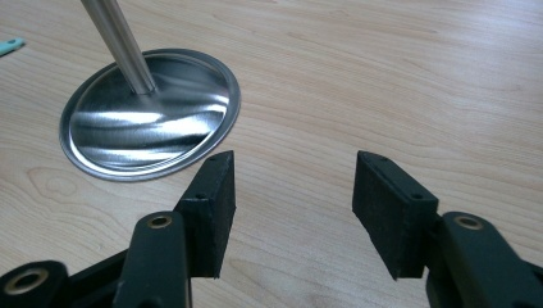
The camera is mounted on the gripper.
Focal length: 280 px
Question: Range to point column 18, row 41?
Answer: Approximately 28.5 centimetres.

Question: Can you estimate how far point column 18, row 41 is from point column 104, row 229?
Answer: Approximately 24.9 centimetres.

Question: Please report the distance between the lens and point column 346, row 217.
Answer: Approximately 17.7 centimetres.

Question: Range to point column 28, row 131?
Answer: Approximately 22.3 centimetres.

Question: Depth reading at point column 187, row 123?
Answer: Approximately 21.5 centimetres.

Question: So how far away from us is point column 537, row 107 in this picture?
Answer: Approximately 22.4 centimetres.

Question: Please report the distance between the lens and point column 297, row 226.
Answer: Approximately 17.4 centimetres.

Question: Estimate the camera's range to point column 104, row 229.
Answer: Approximately 17.6 centimetres.

